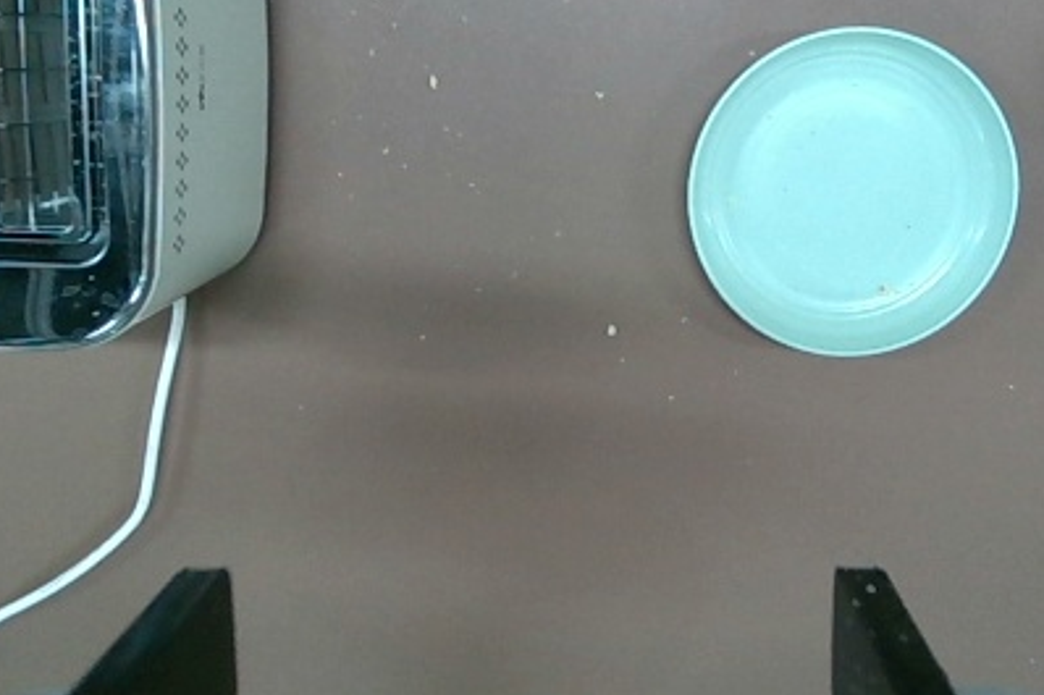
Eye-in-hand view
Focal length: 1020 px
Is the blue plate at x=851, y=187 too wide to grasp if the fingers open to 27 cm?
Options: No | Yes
No
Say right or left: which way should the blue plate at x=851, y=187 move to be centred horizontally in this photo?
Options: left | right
left
